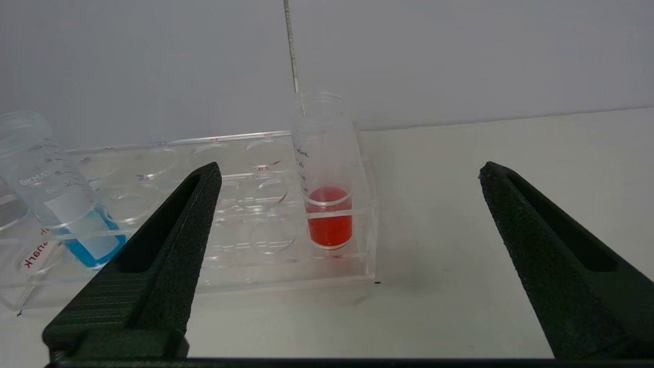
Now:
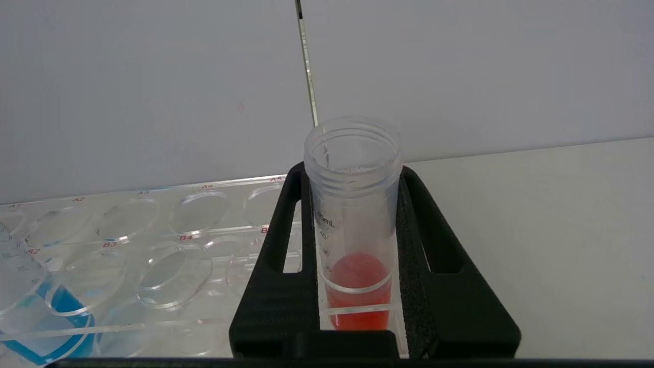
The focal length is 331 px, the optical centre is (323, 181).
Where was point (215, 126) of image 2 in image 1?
[221, 87]
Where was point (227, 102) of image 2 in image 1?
[232, 67]
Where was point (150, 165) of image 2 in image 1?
[163, 120]
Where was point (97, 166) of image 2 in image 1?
[116, 120]
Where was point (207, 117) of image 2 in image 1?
[214, 79]
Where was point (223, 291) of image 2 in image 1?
[232, 217]
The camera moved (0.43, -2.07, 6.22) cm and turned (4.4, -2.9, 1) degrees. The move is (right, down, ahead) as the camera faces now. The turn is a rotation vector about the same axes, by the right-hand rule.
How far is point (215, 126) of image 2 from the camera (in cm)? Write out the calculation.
In image 1: (221, 87)
Lens distortion: small
Without the rotation = (221, 87) rotated by (-4.4, 2.9, -1) degrees = (239, 117)
Shift in x = 239 - 215 = 24 px
Pixels from centre = 239 - 323 = -84 px
Depth = (focal length * move right - pixels from centre * move ahead) / shift = (331 * 0.43 - (-84) * 6.22) / 24 = (142.33 - (-522.48)) / 24 = 664.81 / 24 = 27.7 cm
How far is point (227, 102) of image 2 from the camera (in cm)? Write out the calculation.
In image 1: (232, 67)
Lens distortion: small
Without the rotation = (232, 67) rotated by (-4.4, 2.9, -1) degrees = (250, 97)
Shift in x = 250 - 227 = 23 px
Pixels from centre = 250 - 323 = -73 px
Depth = (focal length * move right - pixels from centre * move ahead) / shift = (331 * 0.43 - (-73) * 6.22) / 23 = (142.33 - (-454.06)) / 23 = 596.39 / 23 = 25.9 cm
